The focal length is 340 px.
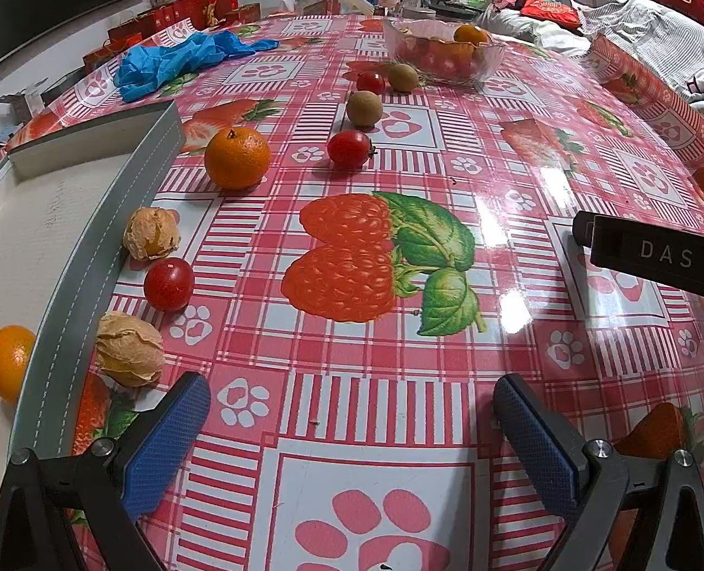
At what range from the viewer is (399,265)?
0.147 metres

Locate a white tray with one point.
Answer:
(55, 232)

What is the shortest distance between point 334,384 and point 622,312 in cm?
14.3

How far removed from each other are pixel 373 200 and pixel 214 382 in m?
0.116

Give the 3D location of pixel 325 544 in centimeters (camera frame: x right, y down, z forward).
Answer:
(-0.8, 8.1, 8.3)

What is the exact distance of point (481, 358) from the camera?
0.121 meters

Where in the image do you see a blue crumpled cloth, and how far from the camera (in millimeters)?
(181, 57), 291 millimeters

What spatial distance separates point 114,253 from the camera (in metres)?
0.138

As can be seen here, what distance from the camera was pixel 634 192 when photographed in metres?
0.194

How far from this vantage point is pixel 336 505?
0.091 m

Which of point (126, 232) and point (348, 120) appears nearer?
point (126, 232)

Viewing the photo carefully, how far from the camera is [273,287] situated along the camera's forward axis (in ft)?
0.457

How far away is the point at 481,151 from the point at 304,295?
0.515 feet

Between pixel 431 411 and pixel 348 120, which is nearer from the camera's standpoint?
pixel 431 411

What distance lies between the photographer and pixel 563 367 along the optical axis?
0.117m

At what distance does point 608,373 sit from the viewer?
0.114 meters

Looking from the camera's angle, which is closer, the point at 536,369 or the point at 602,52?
the point at 536,369

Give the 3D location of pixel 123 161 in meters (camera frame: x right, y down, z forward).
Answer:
(-0.167, -0.090, 0.197)

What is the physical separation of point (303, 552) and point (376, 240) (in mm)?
131
